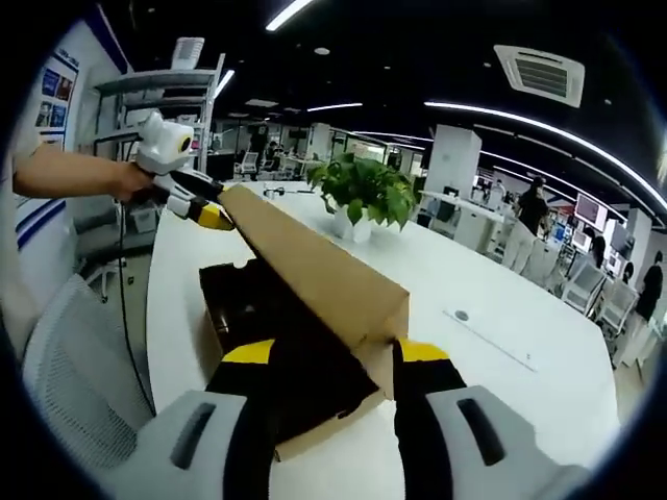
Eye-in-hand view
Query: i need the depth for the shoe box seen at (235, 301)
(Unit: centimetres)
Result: 34.9 centimetres
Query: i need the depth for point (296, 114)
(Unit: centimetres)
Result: 592.4 centimetres
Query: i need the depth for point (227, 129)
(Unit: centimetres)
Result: 542.2 centimetres
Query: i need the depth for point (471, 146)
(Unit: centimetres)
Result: 425.7 centimetres
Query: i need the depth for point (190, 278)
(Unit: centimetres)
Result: 41.3 centimetres
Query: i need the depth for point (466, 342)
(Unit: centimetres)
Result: 35.8 centimetres
